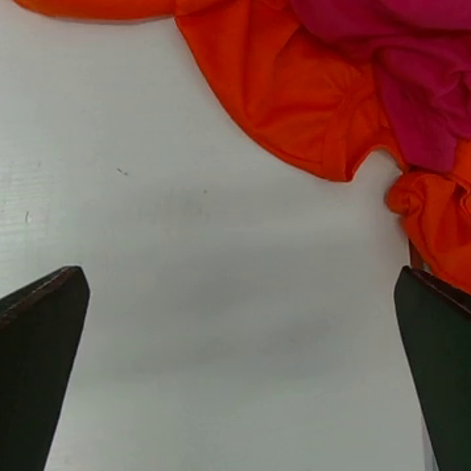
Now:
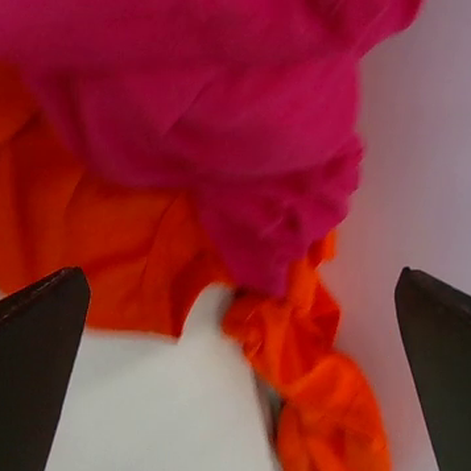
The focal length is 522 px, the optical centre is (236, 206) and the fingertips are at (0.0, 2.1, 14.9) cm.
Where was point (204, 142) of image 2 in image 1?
out of view
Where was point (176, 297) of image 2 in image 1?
[352, 150]
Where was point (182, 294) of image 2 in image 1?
[358, 149]
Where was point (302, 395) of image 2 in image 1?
[454, 262]
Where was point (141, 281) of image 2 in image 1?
[326, 129]
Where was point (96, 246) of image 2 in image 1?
[296, 91]
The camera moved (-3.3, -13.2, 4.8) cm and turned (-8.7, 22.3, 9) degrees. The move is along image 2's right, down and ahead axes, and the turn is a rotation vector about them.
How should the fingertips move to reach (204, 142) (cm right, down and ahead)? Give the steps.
Match in image 1: out of view, so can't triangulate
Depth ≈ 20.9 cm
Right of the camera = (x − centre x) × depth / focal length = (204 − 236) × 20.9 / 522 = -1.3 cm
Down from the camera = (y − centre y) × depth / focal length = (142 − 206) × 20.9 / 522 = -2.6 cm
From the fingertips = (right, down, depth) − fingertips = (-1.3, -2.6, 20.9) − (0.0, 2.1, 14.9) = (-1.3, -4.7, 6.0) cm
Is that point where the fingertips would close? no
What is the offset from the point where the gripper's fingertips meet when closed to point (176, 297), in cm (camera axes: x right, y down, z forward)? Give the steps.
Match in image 1: (352, 150)
Lens distortion: small
Without the rotation = (352, 150) rotated by (8.7, -22.3, -9) degrees = (130, 66)
Shift in y = 66 − 297 = -231 px
Pixels from centre = 66 − 206 = -140 px
Depth = (focal length × move down − pixels from centre × move ahead) / shift = (522 × (-13.2) − (-140) × 4.8) / (-231) = (-6890.4 − (-672)) / (-231) = -6218.4 / (-231) = 26.9 cm
Right of the camera = (x − centre x) × depth / focal length = (176 − 236) × 26.9 / 522 = -3.1 cm
Down from the camera = (y − centre y) × depth / focal length = (297 − 206) × 26.9 / 522 = 4.7 cm
From the fingertips = (right, down, depth) − fingertips = (-3.1, 4.7, 26.9) − (0.0, 2.1, 14.9) = (-3.1, 2.6, 12.0) cm
Is that point where the fingertips would close? no
